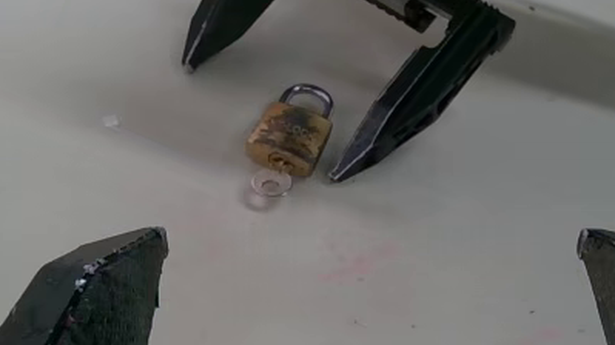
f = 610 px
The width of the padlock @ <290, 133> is 0.023 meters.
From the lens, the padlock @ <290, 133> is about 0.199 meters away.
